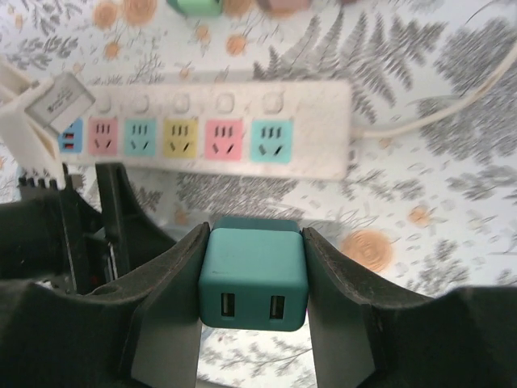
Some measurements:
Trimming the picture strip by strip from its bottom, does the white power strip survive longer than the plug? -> Yes.
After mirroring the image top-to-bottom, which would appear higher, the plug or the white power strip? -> The plug.
